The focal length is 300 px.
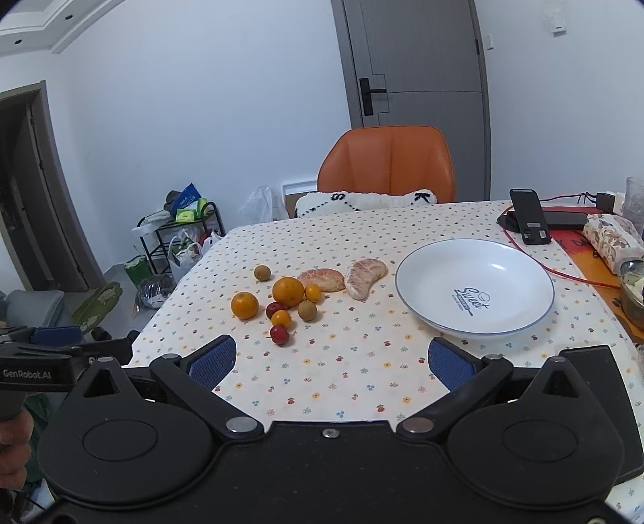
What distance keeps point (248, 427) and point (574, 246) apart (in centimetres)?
60.5

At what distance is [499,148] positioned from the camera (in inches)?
59.61

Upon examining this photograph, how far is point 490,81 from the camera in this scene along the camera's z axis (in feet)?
4.485

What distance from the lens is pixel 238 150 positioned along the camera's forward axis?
1803 millimetres

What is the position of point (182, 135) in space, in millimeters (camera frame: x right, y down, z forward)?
(-1018, -901, 1752)

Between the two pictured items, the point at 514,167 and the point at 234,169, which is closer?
the point at 514,167

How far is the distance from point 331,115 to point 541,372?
185.6cm

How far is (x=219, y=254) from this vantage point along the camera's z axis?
23.95 inches

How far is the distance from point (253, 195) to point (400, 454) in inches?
69.86

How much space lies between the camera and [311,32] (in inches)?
54.66

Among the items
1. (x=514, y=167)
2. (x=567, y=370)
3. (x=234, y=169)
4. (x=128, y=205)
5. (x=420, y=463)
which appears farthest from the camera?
(x=128, y=205)

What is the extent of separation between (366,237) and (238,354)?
32.9 cm

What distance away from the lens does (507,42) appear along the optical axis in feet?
3.340

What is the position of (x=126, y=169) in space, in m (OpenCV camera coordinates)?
(-1.610, -0.761, 1.879)

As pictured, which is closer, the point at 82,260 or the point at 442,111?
the point at 442,111

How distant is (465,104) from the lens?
1.529 meters

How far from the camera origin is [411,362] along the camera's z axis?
29.9cm

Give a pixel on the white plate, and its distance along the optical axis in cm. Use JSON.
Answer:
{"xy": [475, 296], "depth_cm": 36.1}
